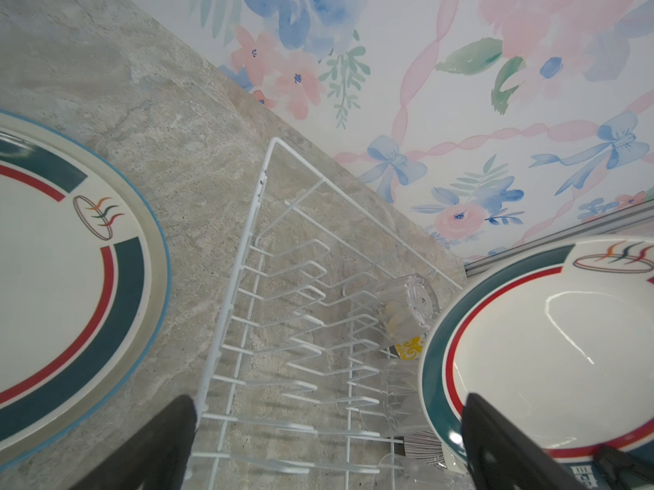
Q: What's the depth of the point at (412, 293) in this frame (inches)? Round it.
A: About 13 inches
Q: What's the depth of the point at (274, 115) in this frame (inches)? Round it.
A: About 18 inches
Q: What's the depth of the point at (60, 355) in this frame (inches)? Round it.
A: About 7 inches
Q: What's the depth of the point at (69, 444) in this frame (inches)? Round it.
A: About 7 inches
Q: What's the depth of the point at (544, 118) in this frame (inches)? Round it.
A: About 19 inches
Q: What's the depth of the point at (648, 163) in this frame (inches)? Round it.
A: About 21 inches
